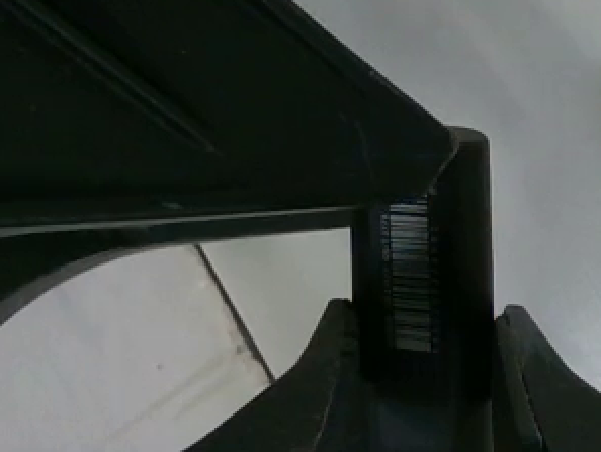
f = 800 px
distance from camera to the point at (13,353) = 19.9 inches
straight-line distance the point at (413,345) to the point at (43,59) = 2.9 inches
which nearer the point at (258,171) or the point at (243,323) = the point at (258,171)
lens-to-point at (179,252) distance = 16.3 inches
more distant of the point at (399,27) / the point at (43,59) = the point at (399,27)
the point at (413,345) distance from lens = 5.4 inches
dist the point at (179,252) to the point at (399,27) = 6.4 inches
